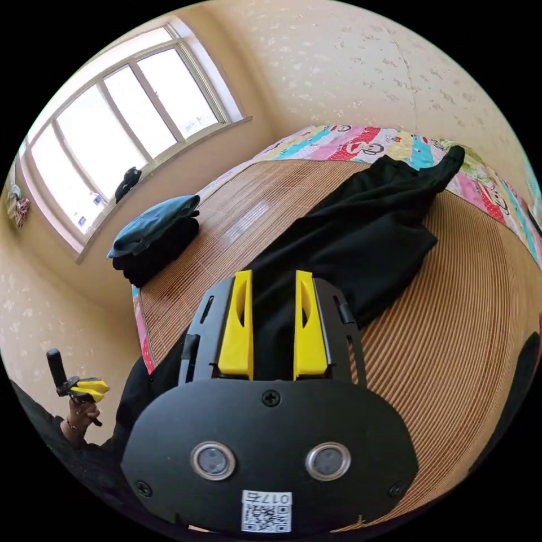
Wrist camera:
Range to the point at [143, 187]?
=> approximately 31.6 inches
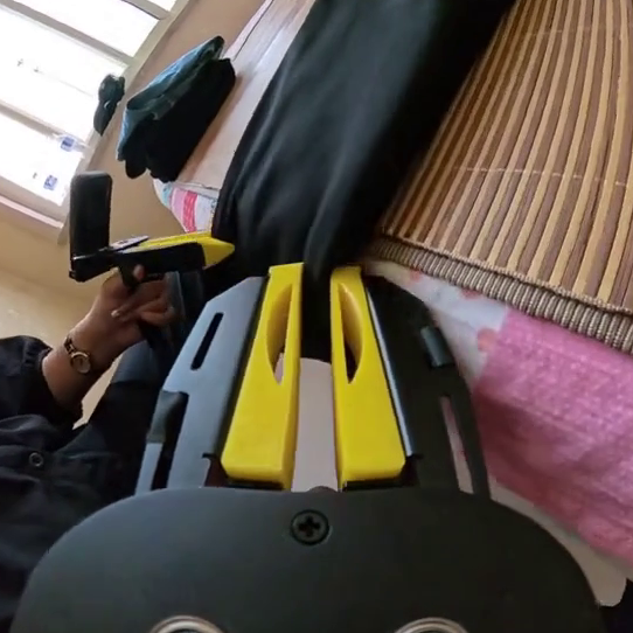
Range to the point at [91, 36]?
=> approximately 37.6 inches
